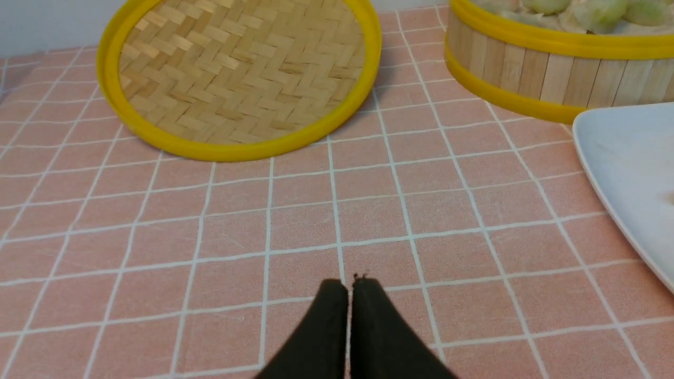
Check which of the point at (645, 360) and the point at (626, 182) is farther from the camera. The point at (626, 182) sits farther back.
Check which of the point at (161, 123) and the point at (625, 285) is farther from the camera. The point at (161, 123) sits farther back.
Check which of the point at (19, 87) and the point at (471, 159) is farther from the camera. The point at (19, 87) sits farther back.
quick q: the point at (475, 107) under 0.88 meters from the cam? yes
If you stretched a string from the point at (645, 360) straight to the point at (471, 159), how long would it be? Report lengths in metres. No need to be exact. Looks like 0.18 meters.
